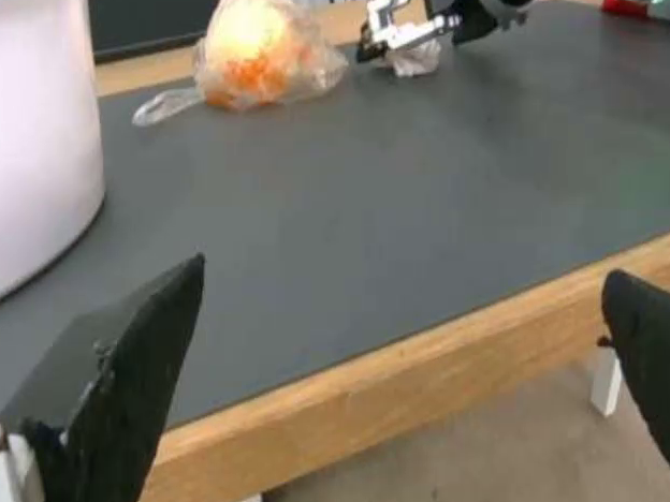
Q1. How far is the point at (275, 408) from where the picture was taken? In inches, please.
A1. The camera is 6.3 in from the point at (275, 408).

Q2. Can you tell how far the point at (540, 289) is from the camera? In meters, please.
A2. 0.188 m from the camera.

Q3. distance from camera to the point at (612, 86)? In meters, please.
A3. It's 0.345 m away.

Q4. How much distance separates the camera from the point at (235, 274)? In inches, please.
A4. The camera is 8.6 in from the point at (235, 274).

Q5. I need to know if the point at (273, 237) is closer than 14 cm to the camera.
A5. no

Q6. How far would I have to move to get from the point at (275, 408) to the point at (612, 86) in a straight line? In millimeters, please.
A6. It comes to 301 mm.

